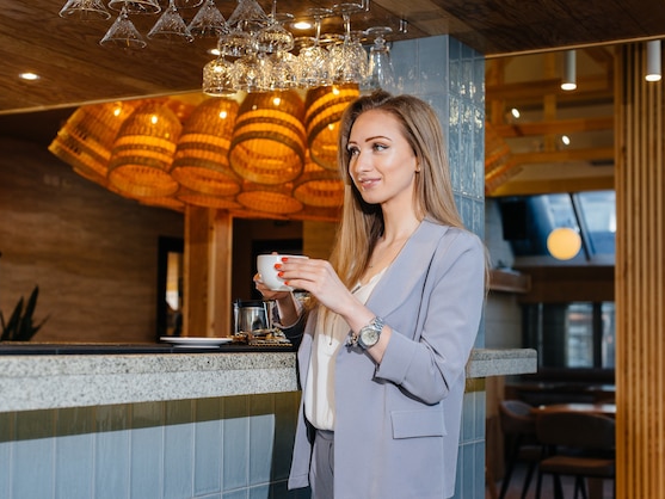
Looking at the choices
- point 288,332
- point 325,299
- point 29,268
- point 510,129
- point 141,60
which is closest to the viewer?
point 325,299

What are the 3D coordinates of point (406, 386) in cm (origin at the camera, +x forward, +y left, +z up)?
(204, -15, -28)

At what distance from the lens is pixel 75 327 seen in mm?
10738

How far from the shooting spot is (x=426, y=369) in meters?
2.02

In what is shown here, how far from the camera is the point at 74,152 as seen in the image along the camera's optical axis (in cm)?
582

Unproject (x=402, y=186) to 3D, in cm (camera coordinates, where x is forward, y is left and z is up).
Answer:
(230, -16, 14)

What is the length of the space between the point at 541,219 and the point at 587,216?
746 mm

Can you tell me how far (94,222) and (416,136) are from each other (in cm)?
935

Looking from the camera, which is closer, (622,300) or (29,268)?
(622,300)

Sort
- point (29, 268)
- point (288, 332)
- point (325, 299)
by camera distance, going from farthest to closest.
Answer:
point (29, 268) → point (288, 332) → point (325, 299)

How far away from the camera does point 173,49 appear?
4146mm

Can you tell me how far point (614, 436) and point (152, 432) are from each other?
5.10m

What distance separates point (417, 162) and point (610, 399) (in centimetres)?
785

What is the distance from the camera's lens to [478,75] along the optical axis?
399 cm

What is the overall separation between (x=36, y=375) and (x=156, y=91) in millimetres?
3430

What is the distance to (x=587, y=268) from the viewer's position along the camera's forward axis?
1277cm

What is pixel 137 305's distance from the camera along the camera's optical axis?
11.8 m

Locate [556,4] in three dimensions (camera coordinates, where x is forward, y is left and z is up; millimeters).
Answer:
(3470, -774, 846)

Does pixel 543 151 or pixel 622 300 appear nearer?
pixel 622 300

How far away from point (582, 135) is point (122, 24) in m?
7.52

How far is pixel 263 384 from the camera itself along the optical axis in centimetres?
237

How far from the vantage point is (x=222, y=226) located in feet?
25.1
